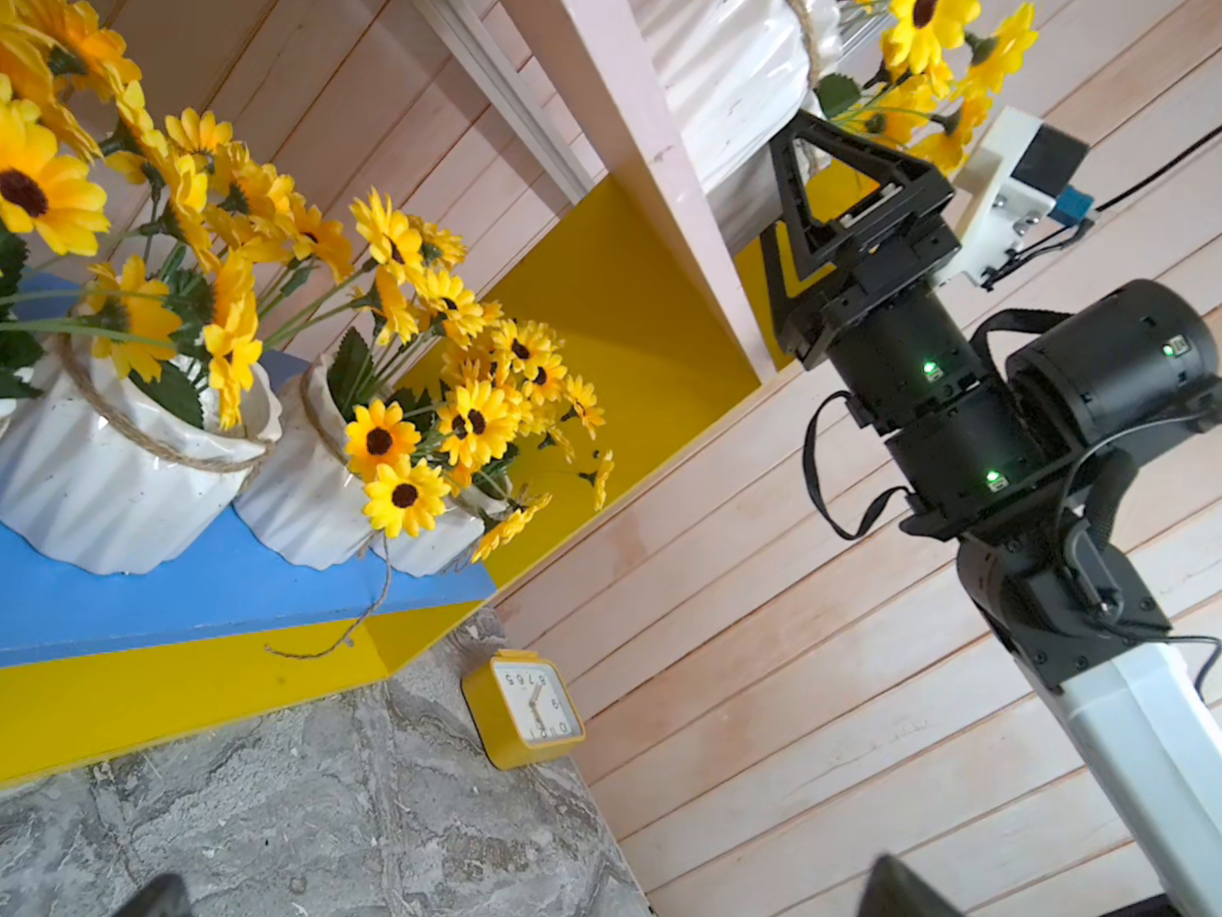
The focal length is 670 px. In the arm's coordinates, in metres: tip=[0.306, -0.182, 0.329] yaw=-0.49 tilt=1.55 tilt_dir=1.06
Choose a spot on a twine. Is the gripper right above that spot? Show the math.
Twine: pixel (800, 6)
Spot straight below the gripper: below the picture
Error right in the picture ≈ -0.017 m
Error up in the picture ≈ 0.259 m
Picture right, in the arm's axes = (cos(yaw), sin(yaw)) = (cos(-0.49), sin(-0.49)) = (0.882, -0.471)
Picture up, in the arm's axes = (-sin(yaw), cos(yaw)) = (0.471, 0.882)
Move = error right × picture right + error up × picture up = -0.017 × (0.882, -0.471) + 0.259 × (0.471, 0.882) = (0.107, 0.236) m
Goal = tip + move = (0.306, -0.182) + (0.107, 0.236) = (0.413, 0.054) m
Length of the move = √(0.107² + 0.236²) = 0.259 m
Lined up (within 0.02 m)? 0.259 ≥ 0.02, so no
